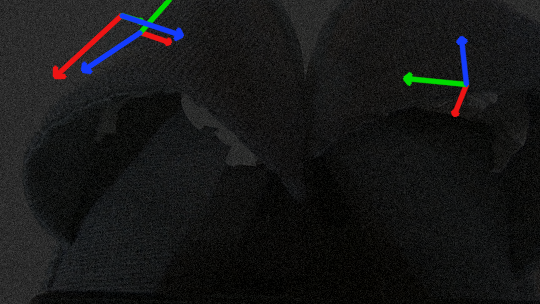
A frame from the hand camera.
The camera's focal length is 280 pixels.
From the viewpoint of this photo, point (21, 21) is 39 cm away.
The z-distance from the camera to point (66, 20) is 39 cm.
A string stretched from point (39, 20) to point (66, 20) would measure 4 cm.
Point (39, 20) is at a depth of 39 cm.
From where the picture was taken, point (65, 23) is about 40 cm away.
